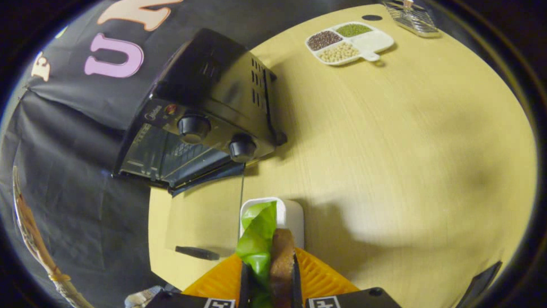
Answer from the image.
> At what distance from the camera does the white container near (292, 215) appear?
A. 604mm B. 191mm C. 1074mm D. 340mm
B.
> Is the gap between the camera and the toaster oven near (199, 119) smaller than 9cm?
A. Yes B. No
B.
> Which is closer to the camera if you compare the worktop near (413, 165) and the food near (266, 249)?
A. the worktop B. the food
B.
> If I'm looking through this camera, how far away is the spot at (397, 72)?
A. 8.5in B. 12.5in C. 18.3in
A.
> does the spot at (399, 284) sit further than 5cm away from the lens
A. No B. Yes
B.
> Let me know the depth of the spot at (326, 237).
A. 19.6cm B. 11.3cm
A.
